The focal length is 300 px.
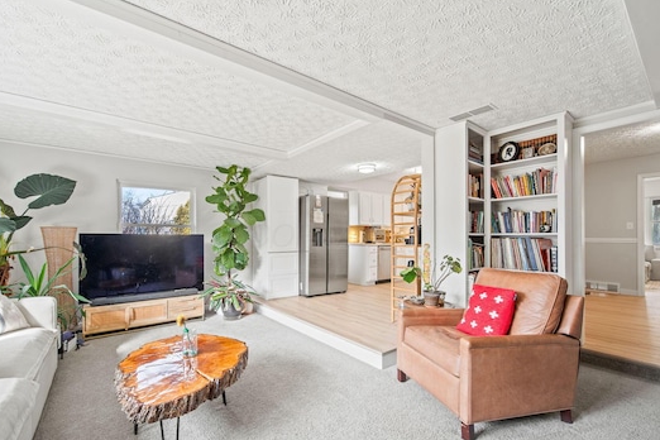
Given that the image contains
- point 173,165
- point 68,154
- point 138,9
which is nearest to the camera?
point 138,9

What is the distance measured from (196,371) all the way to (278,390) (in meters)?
0.79

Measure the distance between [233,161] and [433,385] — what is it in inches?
152

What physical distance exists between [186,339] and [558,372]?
2.37 meters

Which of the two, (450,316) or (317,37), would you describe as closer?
(317,37)

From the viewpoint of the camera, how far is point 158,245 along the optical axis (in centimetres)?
388

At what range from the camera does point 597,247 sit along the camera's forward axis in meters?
5.56

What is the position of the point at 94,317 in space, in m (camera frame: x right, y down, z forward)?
(-2.83, 1.18, 3.26)

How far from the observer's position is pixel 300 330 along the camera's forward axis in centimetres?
360

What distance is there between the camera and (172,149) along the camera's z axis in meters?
3.80

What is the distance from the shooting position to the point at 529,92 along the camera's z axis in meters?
2.60

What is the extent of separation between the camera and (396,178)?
699 cm

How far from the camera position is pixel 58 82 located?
2203 mm

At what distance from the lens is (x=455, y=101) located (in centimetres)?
276

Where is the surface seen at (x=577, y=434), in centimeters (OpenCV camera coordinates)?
(145, 127, 181)

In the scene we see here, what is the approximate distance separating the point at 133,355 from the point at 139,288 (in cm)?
222

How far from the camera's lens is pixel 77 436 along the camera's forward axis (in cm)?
159

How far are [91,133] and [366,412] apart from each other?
3899mm

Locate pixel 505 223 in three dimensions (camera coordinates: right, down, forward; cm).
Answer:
(189, 5, 340)

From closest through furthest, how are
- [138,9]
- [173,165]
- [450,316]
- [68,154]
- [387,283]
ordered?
[138,9]
[450,316]
[68,154]
[173,165]
[387,283]

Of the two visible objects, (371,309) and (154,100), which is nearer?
(154,100)

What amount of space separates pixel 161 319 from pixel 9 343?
197 centimetres
